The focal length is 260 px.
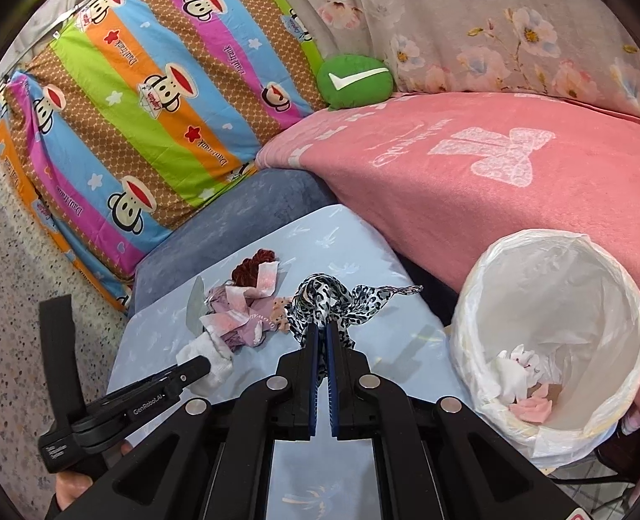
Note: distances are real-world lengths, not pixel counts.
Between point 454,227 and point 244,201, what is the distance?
65.7 cm

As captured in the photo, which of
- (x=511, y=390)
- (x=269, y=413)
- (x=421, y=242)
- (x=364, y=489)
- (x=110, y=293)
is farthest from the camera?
(x=110, y=293)

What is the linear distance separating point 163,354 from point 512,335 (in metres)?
0.616

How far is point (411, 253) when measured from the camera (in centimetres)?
54.4

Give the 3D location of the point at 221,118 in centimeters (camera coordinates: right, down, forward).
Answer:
(-38.4, -55.3, 85.0)

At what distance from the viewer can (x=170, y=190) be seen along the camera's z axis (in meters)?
0.854

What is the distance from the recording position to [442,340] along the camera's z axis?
9.04 inches

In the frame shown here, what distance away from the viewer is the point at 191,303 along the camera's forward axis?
0.388 metres

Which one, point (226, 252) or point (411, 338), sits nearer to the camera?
point (411, 338)

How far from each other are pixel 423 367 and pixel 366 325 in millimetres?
85

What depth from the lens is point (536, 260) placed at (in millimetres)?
250

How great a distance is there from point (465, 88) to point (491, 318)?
36.06 inches

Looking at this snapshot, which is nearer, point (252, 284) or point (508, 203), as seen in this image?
point (508, 203)

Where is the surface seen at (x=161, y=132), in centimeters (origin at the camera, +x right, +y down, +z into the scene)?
(-57.6, -47.0, 73.0)

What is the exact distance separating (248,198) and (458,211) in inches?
26.05

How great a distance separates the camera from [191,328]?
1.216 feet

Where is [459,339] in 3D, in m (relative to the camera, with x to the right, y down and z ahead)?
(0.127, 0.072, 0.203)

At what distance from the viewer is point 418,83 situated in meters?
0.867

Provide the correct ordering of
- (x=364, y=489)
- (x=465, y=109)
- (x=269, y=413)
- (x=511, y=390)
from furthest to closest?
1. (x=465, y=109)
2. (x=511, y=390)
3. (x=364, y=489)
4. (x=269, y=413)

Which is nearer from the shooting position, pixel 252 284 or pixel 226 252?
pixel 252 284

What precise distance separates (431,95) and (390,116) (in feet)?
1.016

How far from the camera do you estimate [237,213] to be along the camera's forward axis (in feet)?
2.510

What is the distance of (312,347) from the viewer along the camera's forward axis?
0.314 ft
